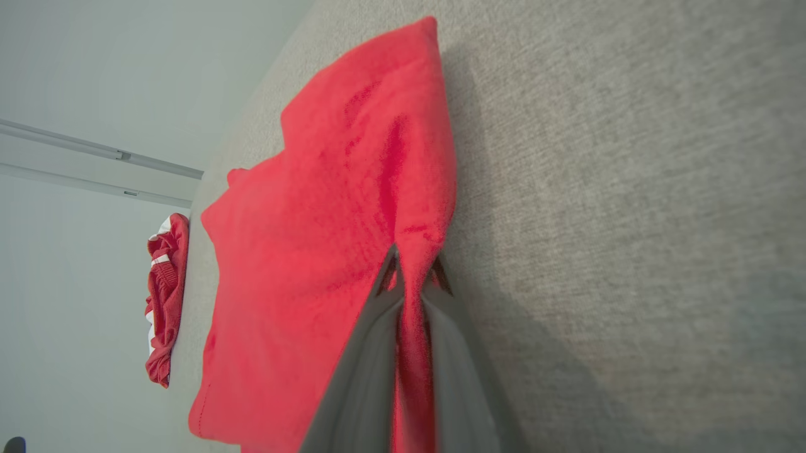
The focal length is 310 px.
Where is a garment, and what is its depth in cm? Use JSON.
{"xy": [169, 241], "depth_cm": 52.6}
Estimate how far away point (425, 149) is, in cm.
10.1
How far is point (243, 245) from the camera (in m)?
0.182
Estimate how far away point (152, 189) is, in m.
1.018
